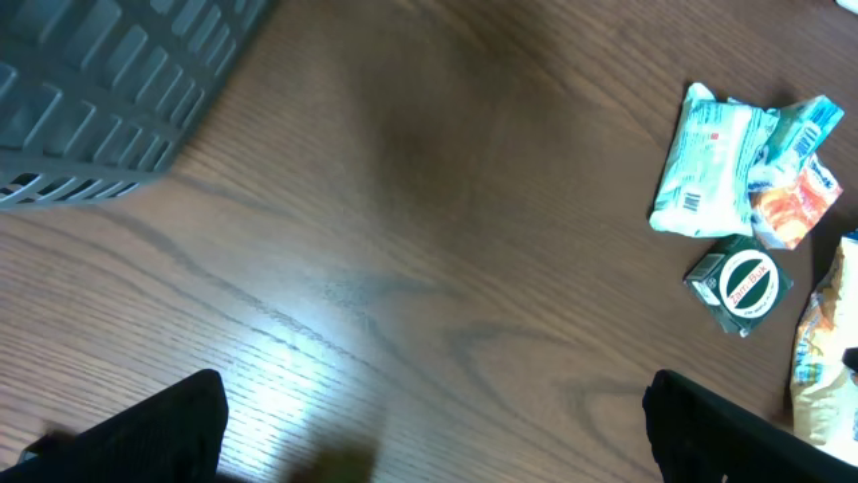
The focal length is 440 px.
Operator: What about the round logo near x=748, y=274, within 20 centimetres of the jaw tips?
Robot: no
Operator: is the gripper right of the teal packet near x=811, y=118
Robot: no
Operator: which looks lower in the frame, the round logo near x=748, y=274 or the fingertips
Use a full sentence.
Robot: In the frame, the fingertips appear lower than the round logo near x=748, y=274.
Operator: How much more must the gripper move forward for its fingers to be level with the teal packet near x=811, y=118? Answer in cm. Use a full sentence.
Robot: To be level with the teal packet near x=811, y=118, the gripper must still advance 26.9 centimetres.
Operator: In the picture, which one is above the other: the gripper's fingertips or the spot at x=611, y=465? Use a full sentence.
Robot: In the picture, the gripper's fingertips are above the spot at x=611, y=465.
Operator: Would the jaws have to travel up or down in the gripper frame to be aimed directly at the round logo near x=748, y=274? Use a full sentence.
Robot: In the gripper's own frame, the vertical direction toward the round logo near x=748, y=274 is down.
